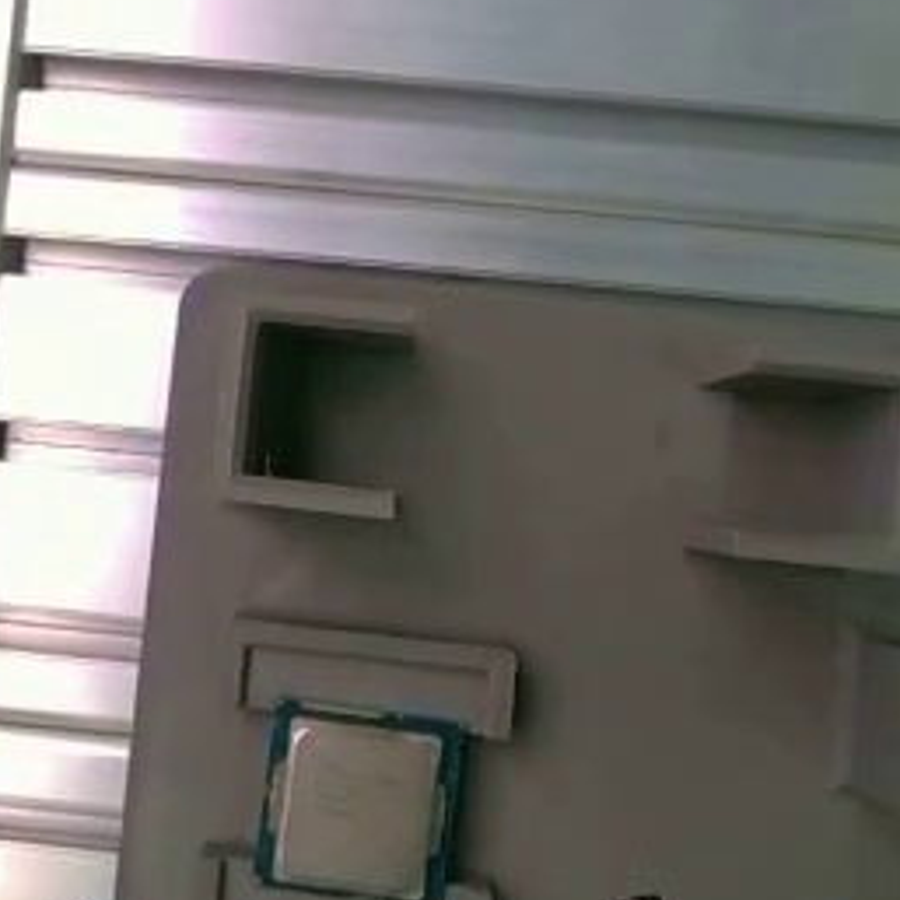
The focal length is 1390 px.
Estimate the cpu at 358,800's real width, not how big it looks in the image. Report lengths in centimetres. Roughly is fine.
That'd be about 4 cm.
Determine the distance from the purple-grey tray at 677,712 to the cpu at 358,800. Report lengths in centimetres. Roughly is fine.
Just about 7 cm.
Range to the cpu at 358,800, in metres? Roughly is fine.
Somewhere near 0.27 m.
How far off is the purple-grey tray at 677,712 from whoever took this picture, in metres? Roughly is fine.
0.28 m, roughly.
